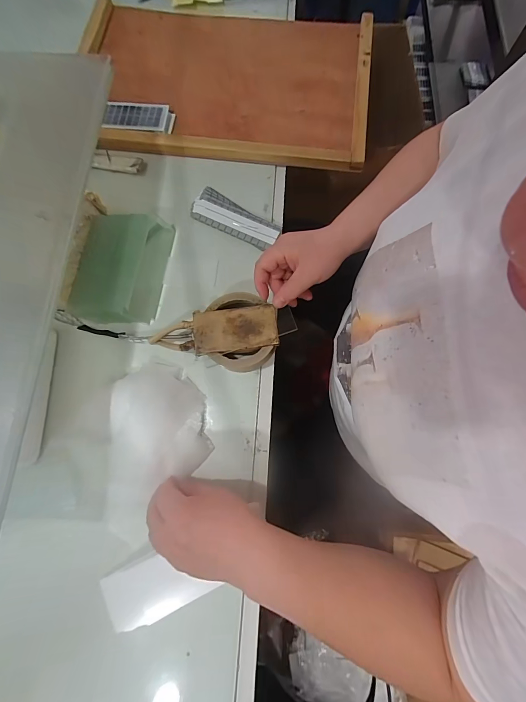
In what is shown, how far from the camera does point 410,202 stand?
30.4 cm

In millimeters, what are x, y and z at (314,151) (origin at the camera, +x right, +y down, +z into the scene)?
(78, -299, 457)

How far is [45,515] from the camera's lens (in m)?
0.417

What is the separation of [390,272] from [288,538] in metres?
0.269

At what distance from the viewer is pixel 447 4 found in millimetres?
944

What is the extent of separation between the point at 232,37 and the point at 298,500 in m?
0.837

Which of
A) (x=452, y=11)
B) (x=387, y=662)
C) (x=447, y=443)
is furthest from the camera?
(x=452, y=11)

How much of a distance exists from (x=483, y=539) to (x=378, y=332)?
0.561 ft

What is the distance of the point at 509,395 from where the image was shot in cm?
20.0

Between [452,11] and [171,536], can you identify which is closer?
[171,536]

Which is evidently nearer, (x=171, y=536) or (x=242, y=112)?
(x=171, y=536)

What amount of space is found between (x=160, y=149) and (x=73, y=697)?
0.670 m

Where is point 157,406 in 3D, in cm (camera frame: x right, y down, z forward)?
(-12.4, 6.3, 41.2)

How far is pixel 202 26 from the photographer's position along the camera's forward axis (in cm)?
54.1

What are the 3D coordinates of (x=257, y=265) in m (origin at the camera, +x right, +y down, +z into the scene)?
(-0.005, -0.103, 0.379)

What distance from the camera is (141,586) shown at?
380 mm

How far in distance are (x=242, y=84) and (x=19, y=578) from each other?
736 millimetres

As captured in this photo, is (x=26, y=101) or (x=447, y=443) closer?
(x=447, y=443)

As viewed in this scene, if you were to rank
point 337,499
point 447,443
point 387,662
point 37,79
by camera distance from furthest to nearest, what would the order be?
point 337,499 → point 37,79 → point 387,662 → point 447,443

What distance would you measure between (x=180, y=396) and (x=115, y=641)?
0.833 feet

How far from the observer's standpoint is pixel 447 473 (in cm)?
23.8

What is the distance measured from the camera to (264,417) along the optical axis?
16.62 inches

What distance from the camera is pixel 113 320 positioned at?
448mm
